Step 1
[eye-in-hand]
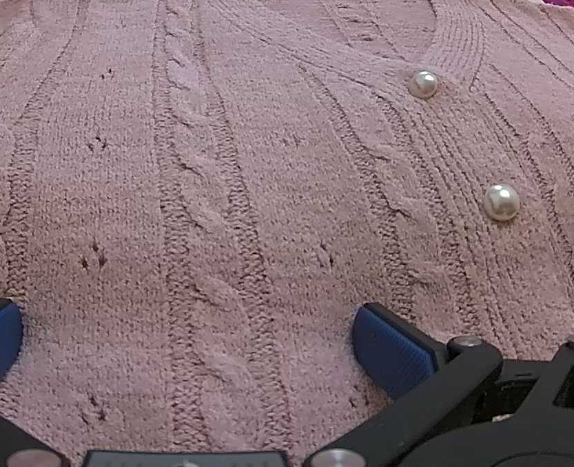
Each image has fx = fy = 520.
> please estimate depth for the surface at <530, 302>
Around 152 millimetres
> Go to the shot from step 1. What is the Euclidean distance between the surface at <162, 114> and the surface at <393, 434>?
Around 155 millimetres
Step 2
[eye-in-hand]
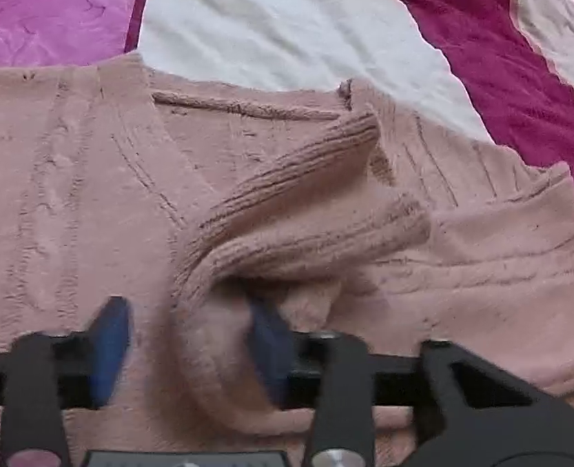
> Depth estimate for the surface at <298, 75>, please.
Around 355 millimetres
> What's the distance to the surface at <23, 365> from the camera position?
Around 80 millimetres
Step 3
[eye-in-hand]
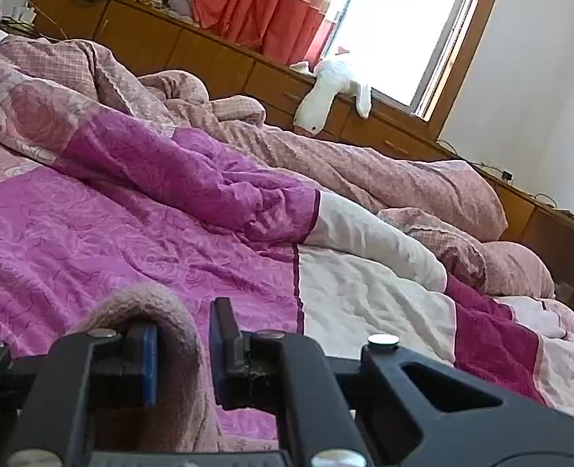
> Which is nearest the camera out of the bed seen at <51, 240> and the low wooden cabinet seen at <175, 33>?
The bed
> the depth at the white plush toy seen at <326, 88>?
Around 2363 millimetres
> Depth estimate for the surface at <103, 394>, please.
Around 93 millimetres
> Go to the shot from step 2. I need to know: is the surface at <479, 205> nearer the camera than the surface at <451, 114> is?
Yep
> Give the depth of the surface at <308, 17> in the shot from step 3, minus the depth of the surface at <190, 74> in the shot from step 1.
2280 millimetres
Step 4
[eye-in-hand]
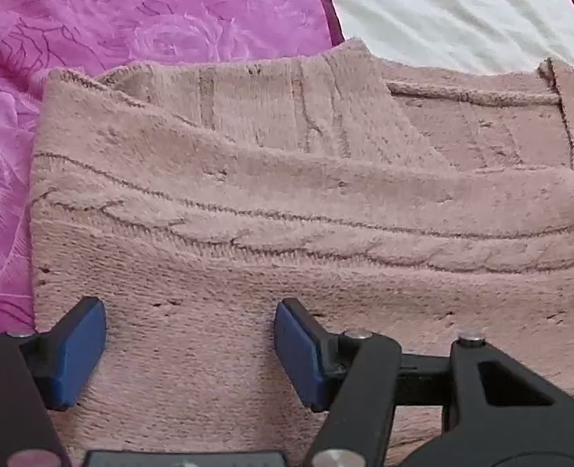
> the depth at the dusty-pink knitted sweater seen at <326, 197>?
Around 207 millimetres
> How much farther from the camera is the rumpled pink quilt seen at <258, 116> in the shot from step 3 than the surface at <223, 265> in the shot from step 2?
1128 millimetres
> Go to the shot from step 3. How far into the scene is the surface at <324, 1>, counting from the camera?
Around 2491 millimetres
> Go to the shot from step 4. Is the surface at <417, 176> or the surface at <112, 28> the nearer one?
The surface at <417, 176>
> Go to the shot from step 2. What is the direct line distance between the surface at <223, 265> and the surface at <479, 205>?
Around 208 millimetres
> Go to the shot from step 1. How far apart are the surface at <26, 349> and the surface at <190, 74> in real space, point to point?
Around 140 millimetres
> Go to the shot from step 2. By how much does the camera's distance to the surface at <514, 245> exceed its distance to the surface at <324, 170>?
Around 114 millimetres
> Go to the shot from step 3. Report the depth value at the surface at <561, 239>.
Around 2341 millimetres
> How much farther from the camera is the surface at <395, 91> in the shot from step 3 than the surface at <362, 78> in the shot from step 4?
2713 millimetres
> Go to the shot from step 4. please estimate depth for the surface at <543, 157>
Around 264 millimetres
